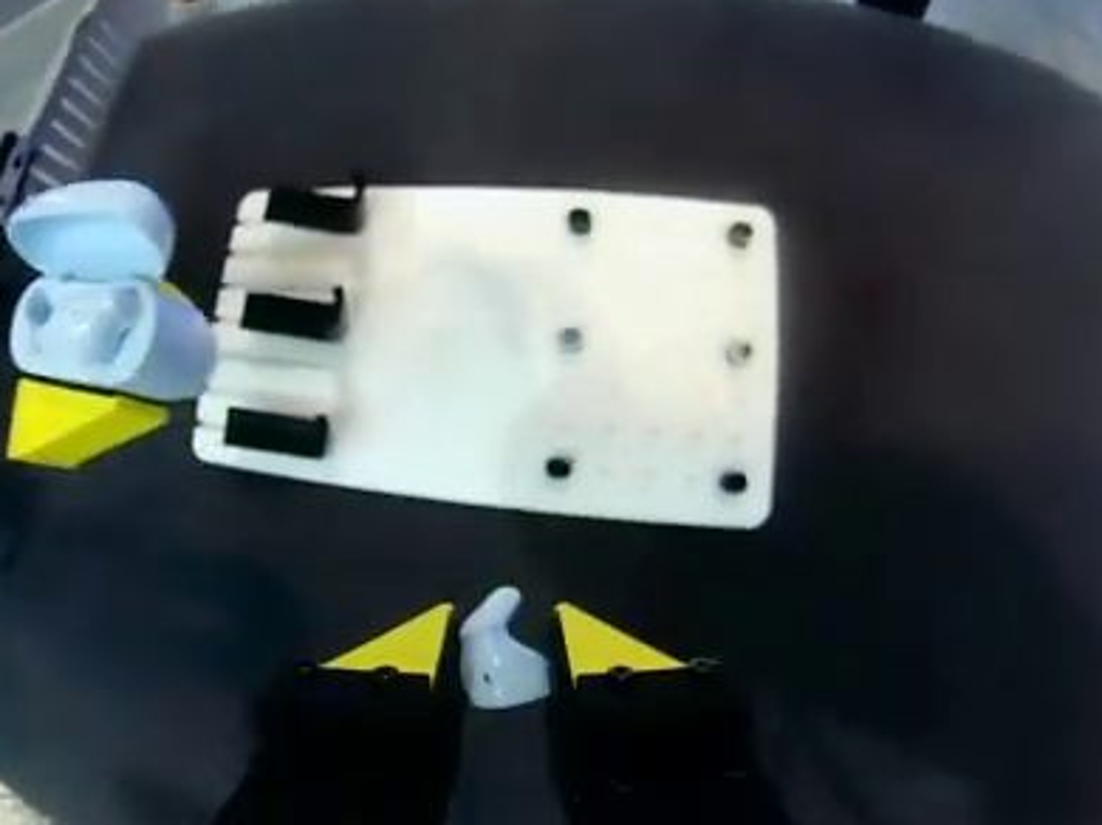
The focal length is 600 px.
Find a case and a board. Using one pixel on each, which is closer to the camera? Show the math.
Case: at (111, 326), depth ≈ 10.1 cm
Board: at (507, 348), depth ≈ 28.2 cm
Comparison: 10.1 < 28.2
Closer: case
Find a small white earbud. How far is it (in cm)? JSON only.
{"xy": [495, 656], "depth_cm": 9.3}
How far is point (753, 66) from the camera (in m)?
0.298
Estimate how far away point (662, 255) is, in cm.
28.0
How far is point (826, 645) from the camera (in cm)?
24.8
